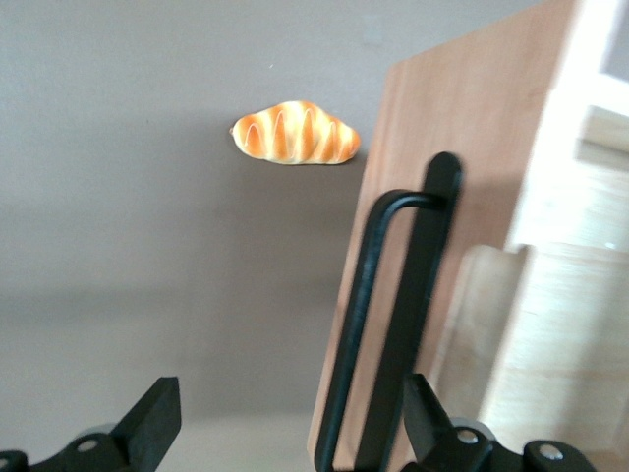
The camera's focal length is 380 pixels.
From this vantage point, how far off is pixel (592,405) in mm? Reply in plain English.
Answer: Roughly 335 millimetres from the viewpoint.
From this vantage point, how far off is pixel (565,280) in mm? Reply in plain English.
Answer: Roughly 287 millimetres from the viewpoint.
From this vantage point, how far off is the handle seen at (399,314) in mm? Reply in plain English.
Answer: Roughly 194 millimetres from the viewpoint.
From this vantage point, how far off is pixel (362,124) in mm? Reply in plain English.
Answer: Roughly 432 millimetres from the viewpoint.
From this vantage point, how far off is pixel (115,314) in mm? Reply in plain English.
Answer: Roughly 405 millimetres from the viewpoint.
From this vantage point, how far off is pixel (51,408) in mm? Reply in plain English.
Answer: Roughly 410 millimetres from the viewpoint.
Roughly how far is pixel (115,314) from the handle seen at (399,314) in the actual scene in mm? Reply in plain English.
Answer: I get 335 millimetres.
